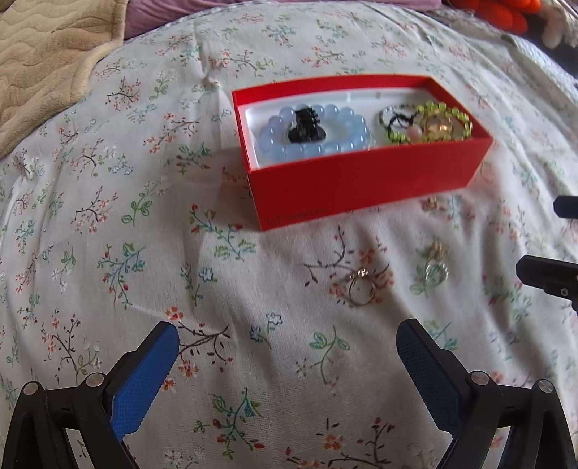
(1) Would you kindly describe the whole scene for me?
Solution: A pale cloth printed with small flowers and leaves covers most of the view, with an open red box of beaded bracelets and a black item near the top. Two small ring-like pieces of jewelry lie on the cloth in front of the box. Black gripper fingers with blue inner pads come in from the bottom, a tan quilted fabric lies in the upper left corner, and other dark parts show at the right edge.
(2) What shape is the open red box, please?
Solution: Rectangular
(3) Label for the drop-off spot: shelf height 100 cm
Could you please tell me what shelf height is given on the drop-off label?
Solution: 100 cm
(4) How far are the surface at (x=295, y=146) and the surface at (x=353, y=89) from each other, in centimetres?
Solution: 8.8
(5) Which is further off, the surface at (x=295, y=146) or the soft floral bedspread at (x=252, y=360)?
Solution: surface at (x=295, y=146)
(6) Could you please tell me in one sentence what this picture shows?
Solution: A robot gripper reaches over a floral-patterned cloth with two small rings on it, near an open red box holding beaded jewelry.
